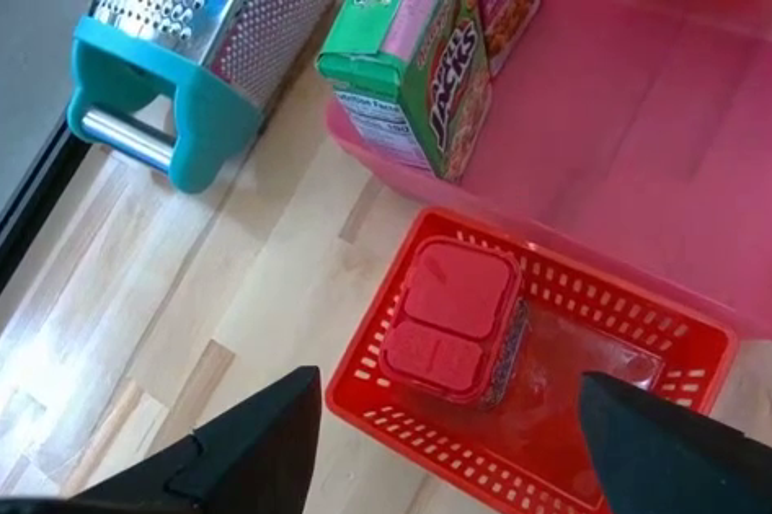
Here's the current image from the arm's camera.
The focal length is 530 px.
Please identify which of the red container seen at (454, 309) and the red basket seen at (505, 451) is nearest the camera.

The red container.

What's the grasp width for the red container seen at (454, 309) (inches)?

Around 1.8 inches.

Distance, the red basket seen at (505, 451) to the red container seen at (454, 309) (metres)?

Around 0.104 metres.

